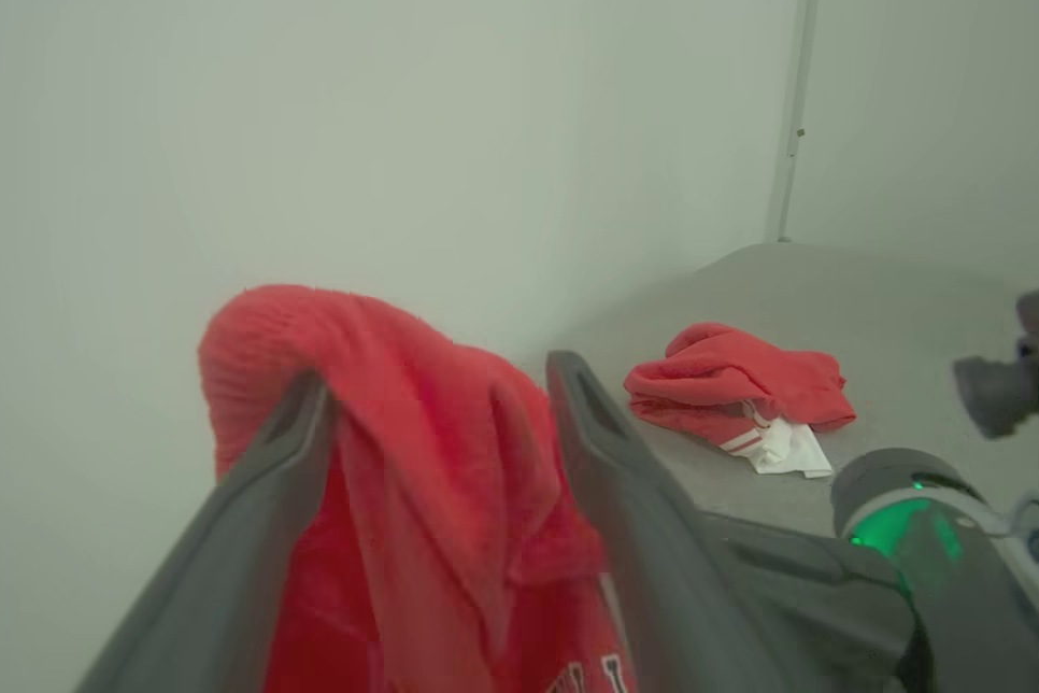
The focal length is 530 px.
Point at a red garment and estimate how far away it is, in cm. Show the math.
Position in the image: (723, 371)
Opposite edges: (644, 363), (850, 421)
Span in the image = √((850 - 644)² + (421 - 363)²) = 214 px
Real span ≈ 19.4 cm
Distance from the camera = focal length × real span / span in the image = 530 × 19.4 / 214 = 48.0 cm
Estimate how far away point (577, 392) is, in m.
0.09
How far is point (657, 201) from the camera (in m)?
1.13
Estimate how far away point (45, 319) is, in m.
0.44
